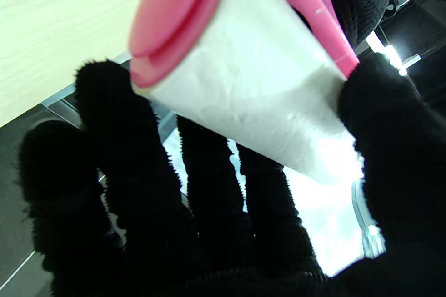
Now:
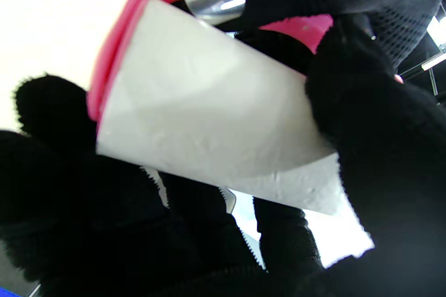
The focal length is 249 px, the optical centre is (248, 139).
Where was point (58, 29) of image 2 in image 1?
[4, 23]
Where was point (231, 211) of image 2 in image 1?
hidden
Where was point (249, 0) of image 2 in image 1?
moved
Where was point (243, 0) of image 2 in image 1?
out of view
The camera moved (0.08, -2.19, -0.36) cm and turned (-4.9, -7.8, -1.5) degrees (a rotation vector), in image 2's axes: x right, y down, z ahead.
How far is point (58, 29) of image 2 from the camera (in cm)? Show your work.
Same point in image 1: (4, 23)
Lens distortion: too large to triangulate
Depth by eye ~ 24.3 cm
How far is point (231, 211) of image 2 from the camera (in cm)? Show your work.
Same point in image 1: hidden, so can't triangulate
Depth by eye ~ 53.6 cm
